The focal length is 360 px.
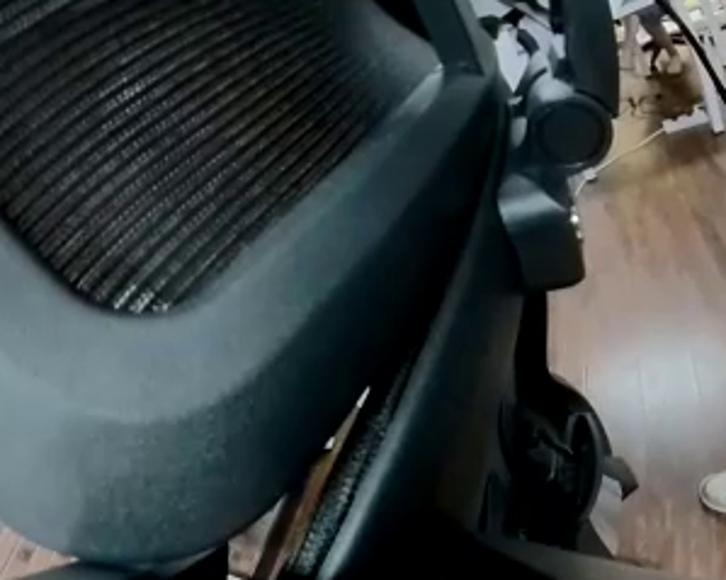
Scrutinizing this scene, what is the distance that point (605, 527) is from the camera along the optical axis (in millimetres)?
688

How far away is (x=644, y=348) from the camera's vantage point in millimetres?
966

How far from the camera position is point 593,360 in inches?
41.57

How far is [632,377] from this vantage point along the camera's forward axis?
3.043ft

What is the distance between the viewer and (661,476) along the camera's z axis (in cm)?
68.9
